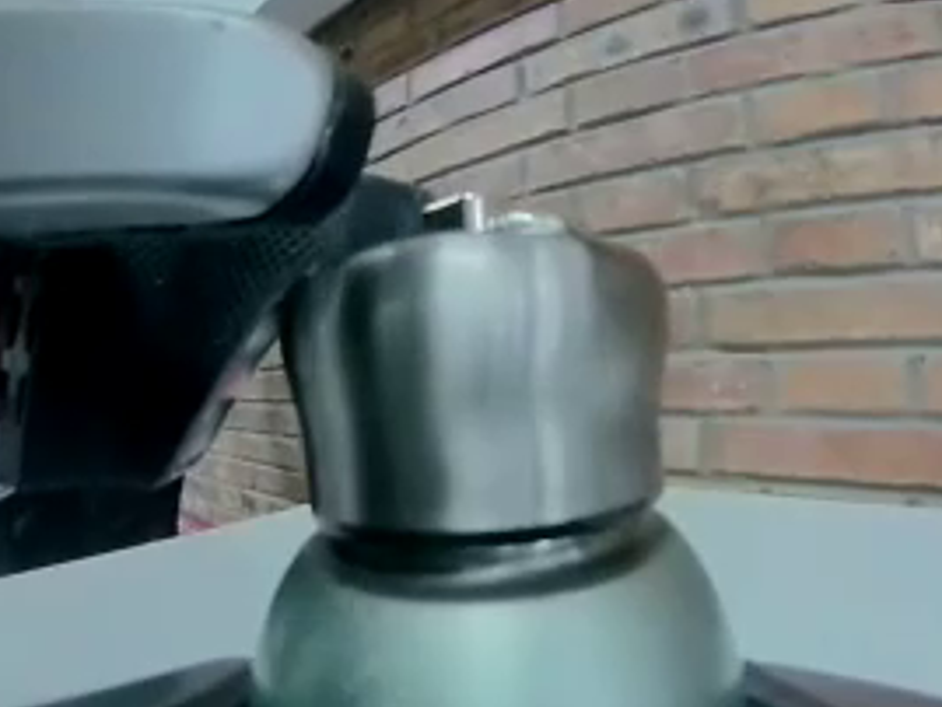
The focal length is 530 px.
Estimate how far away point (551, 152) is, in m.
0.55
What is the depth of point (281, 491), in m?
0.94
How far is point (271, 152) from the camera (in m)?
0.06
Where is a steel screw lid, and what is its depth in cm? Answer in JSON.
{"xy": [481, 369], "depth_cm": 5.2}
